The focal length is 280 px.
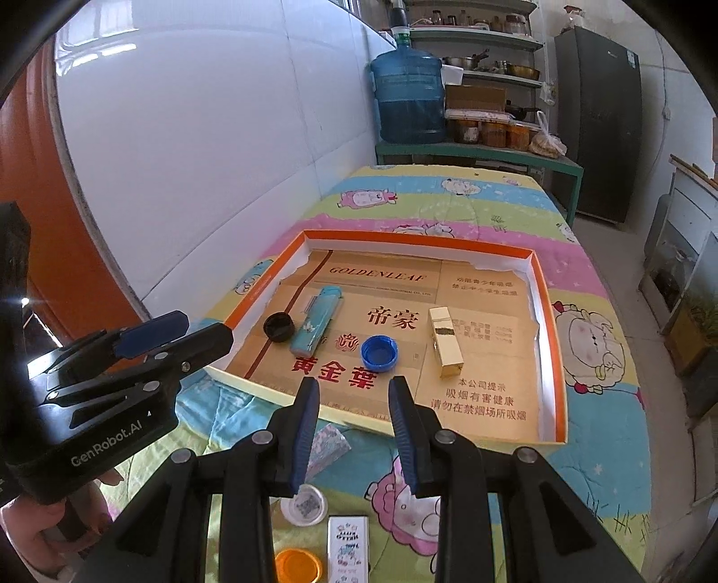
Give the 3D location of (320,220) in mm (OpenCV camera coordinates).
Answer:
(-60, -157, 445)

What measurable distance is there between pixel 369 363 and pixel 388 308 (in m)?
0.069

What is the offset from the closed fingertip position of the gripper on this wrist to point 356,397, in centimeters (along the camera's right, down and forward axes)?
(-0.1, 3.0, 8.1)

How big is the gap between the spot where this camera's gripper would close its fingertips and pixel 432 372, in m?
0.107

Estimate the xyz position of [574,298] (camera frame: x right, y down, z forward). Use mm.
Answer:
(259, -18, 250)

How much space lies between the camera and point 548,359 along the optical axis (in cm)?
18.8

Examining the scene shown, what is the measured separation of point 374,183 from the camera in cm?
57.6

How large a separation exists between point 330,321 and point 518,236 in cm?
30.8

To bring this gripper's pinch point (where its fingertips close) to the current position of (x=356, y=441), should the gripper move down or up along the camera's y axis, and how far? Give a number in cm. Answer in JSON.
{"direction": "down", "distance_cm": 5.6}

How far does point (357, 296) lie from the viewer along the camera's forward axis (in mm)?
288

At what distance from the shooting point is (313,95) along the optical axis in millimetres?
459

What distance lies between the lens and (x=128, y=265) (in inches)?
8.08

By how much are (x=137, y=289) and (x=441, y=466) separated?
303 millimetres

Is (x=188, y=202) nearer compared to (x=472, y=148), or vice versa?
(x=188, y=202)

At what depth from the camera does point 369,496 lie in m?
0.155

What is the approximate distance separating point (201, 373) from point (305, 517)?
179mm

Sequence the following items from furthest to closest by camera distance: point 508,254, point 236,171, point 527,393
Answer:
point 236,171
point 508,254
point 527,393

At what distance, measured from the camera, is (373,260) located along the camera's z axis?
339mm

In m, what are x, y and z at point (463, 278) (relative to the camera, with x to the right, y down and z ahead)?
(0.121, -0.040, 0.292)

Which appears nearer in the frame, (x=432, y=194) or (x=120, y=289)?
(x=120, y=289)

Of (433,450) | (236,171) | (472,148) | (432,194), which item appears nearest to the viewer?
(433,450)

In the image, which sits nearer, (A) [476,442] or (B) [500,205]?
(A) [476,442]

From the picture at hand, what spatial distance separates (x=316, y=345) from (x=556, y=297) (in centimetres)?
27.2

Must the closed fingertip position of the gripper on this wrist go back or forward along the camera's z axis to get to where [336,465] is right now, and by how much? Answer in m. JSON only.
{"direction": "forward", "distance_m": 0.044}

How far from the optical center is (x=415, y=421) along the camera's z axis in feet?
0.276

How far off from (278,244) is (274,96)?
0.274 meters

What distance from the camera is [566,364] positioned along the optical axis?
0.643ft
